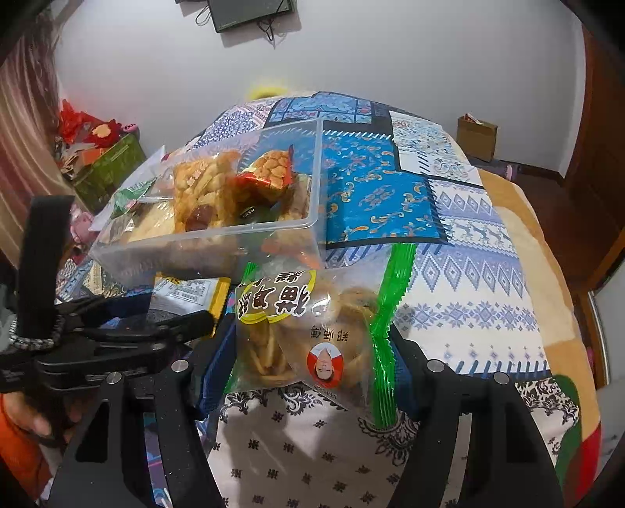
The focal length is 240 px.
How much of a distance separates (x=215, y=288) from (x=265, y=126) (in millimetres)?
345

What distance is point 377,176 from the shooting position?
25.4cm

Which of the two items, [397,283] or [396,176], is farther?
[396,176]

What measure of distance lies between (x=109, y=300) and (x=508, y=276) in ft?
1.10

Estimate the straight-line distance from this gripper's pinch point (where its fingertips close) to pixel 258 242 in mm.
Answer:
61

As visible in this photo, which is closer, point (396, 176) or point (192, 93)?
point (396, 176)

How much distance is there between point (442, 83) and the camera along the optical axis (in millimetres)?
868

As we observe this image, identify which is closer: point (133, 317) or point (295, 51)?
point (133, 317)

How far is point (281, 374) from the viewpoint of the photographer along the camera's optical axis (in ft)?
0.34

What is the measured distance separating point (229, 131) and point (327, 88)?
3.020 feet

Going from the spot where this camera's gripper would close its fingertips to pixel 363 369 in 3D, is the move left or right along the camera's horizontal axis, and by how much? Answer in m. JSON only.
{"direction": "right", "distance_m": 0.020}

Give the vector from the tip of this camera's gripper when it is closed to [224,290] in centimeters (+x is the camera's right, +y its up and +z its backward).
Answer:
(-6.6, 1.2, -5.7)

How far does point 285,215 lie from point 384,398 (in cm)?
15.5

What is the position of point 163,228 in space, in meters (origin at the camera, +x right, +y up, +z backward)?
(-0.126, 0.027, -0.187)

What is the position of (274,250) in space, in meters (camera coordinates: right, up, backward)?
(-0.020, 0.006, -0.158)

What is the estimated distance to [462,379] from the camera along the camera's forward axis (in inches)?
2.51

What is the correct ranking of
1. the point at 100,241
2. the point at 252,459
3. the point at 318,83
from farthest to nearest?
the point at 318,83 → the point at 100,241 → the point at 252,459

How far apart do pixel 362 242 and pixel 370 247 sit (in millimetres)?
11

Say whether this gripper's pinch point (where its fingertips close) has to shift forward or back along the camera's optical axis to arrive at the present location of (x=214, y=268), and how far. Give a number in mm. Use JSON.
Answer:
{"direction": "forward", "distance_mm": 56}

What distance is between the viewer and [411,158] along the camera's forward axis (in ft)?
0.89

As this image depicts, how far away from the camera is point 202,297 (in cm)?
17.4

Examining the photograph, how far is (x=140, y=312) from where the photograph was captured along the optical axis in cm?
18.2

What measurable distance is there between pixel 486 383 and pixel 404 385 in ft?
0.10

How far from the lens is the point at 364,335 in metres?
0.08

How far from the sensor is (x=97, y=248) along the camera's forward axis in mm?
196

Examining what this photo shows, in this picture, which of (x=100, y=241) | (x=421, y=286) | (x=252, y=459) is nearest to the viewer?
(x=252, y=459)

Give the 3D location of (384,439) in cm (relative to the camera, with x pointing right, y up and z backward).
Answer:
(4.0, -9.0, -9.2)
